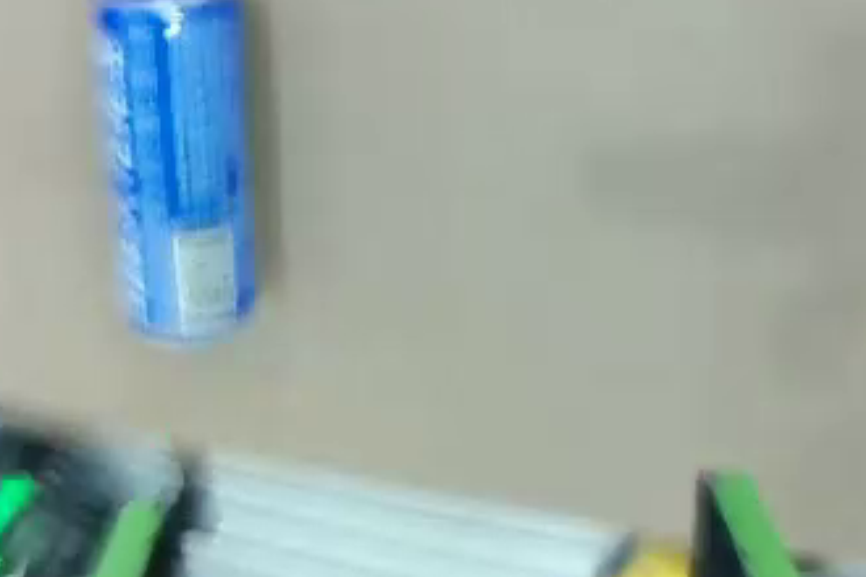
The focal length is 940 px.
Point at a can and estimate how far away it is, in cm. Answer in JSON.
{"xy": [169, 40], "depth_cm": 31.0}
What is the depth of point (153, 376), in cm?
42.7
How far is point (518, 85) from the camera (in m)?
0.330
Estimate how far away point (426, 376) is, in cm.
38.1
